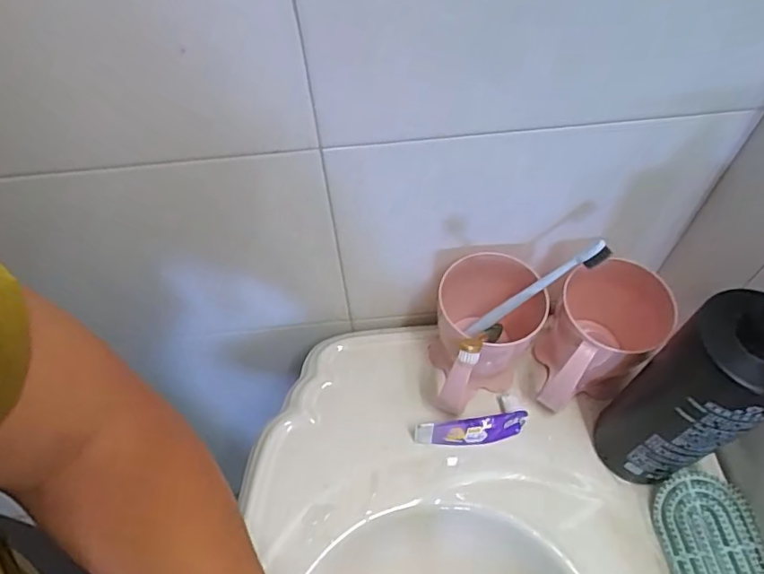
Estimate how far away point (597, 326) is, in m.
0.47
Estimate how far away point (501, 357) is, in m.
0.47
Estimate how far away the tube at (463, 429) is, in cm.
51.1
